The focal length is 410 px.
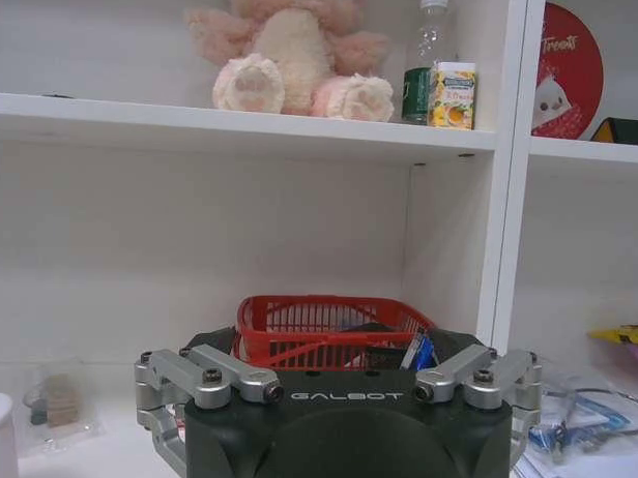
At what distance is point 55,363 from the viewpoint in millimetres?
572

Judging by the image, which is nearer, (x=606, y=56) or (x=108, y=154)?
(x=108, y=154)

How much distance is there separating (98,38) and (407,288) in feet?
1.89

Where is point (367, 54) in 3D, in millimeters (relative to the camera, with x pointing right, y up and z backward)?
(60, 232, -510)

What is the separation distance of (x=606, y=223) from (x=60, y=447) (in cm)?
85.2

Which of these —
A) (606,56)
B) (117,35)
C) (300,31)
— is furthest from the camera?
(606,56)

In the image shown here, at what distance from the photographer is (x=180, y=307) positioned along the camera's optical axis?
2.015 feet

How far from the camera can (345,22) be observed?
53.0 cm

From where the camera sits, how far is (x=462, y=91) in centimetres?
44.4

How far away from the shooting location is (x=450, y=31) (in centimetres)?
49.6

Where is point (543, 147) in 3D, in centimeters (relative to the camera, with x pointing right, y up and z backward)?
(23.0, 9.4, -41.8)

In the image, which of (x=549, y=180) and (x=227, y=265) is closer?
(x=227, y=265)

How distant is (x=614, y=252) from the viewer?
0.71 m

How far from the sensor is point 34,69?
55.5cm

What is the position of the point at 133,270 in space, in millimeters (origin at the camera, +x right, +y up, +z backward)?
(-277, -47, -599)

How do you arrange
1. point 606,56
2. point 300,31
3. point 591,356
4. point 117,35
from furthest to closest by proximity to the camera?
point 591,356
point 606,56
point 117,35
point 300,31

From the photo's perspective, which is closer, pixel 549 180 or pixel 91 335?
pixel 91 335

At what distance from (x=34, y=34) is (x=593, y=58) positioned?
789 mm

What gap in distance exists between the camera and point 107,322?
1.974 ft

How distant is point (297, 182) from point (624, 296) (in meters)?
0.62

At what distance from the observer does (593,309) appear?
721 millimetres

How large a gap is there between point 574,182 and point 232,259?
1.902 feet

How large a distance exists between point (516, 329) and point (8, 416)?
27.76 inches
